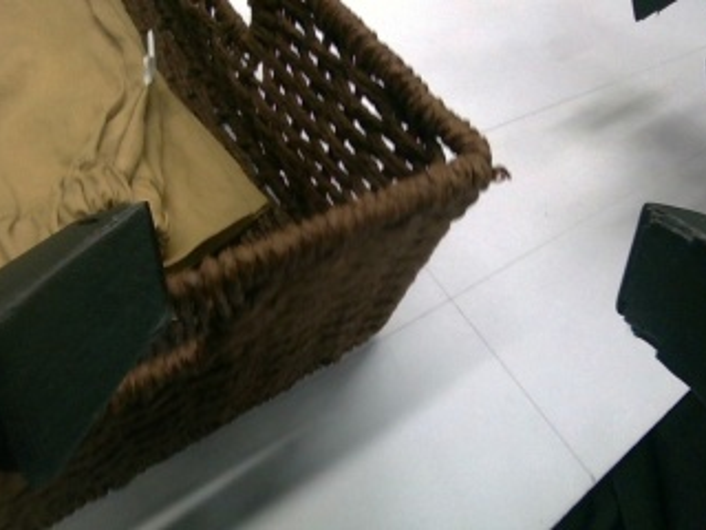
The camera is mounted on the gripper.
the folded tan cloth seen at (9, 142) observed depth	23.1 centimeters
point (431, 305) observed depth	25.1 centimeters
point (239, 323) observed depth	12.5 centimeters
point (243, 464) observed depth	19.3 centimeters
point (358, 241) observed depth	12.9 centimeters
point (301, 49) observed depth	20.0 centimeters
